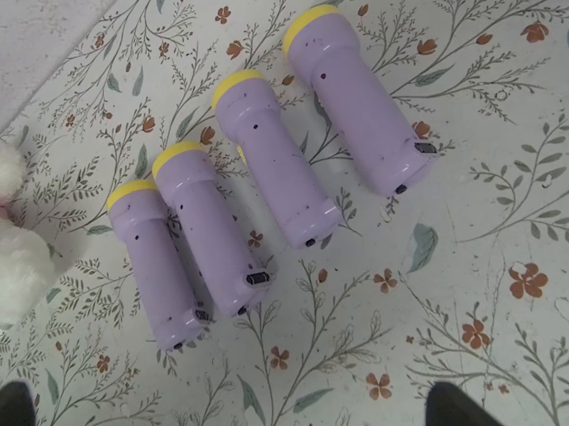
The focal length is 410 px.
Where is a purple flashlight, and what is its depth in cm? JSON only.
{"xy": [237, 280], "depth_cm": 26.4}
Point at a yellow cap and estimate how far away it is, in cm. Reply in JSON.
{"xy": [293, 28], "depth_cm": 27.4}
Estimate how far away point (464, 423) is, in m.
0.080
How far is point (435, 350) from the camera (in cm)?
22.1
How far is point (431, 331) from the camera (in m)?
0.224
